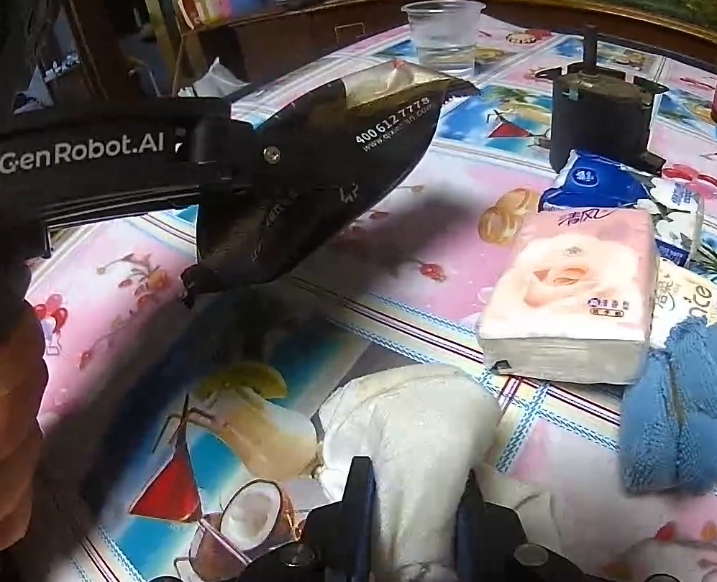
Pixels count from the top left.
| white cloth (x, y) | x=413, y=433 |
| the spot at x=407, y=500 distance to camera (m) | 0.096 |
